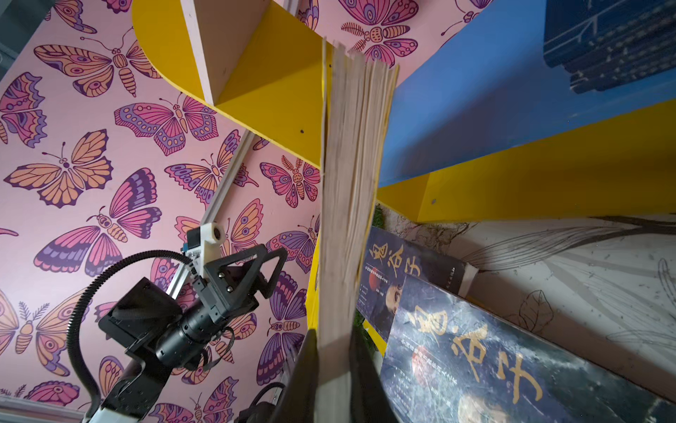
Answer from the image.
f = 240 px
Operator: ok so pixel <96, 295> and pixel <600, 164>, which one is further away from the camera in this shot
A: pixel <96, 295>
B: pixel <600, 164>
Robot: A
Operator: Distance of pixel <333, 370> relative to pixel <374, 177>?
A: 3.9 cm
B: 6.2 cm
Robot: B
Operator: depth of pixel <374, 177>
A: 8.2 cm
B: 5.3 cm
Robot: A
